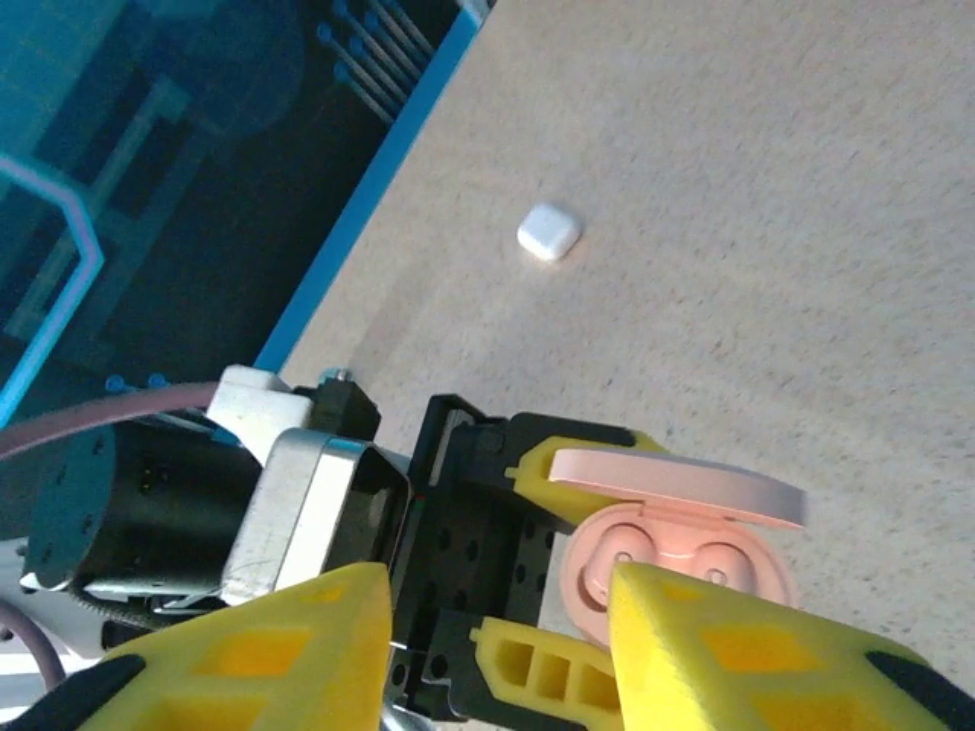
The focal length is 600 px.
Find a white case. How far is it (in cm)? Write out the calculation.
Position in the image: (549, 230)
Endpoints: (534, 254), (563, 209)
Size in pixels = √((563 − 534)² + (254 − 209)²) = 54 px
Actual size ≈ 4.8 cm
Depth = focal length × actual size / size in pixels = 600 × 4.8 / 54 = 53.3 cm
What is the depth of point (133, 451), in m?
0.19
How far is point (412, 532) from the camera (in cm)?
18.6
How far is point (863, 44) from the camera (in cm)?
45.9
